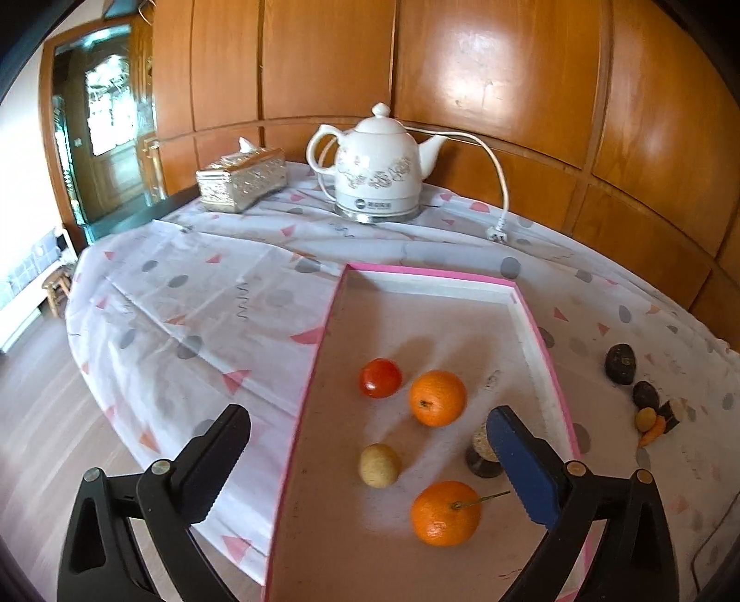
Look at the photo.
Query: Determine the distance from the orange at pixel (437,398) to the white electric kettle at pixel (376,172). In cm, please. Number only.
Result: 34.8
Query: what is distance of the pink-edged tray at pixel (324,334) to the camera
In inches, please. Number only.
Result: 8.6
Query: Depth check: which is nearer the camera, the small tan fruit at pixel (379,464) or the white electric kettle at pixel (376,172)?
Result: small tan fruit
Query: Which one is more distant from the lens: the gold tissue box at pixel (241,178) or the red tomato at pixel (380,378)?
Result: gold tissue box
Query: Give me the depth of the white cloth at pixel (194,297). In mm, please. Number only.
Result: 296
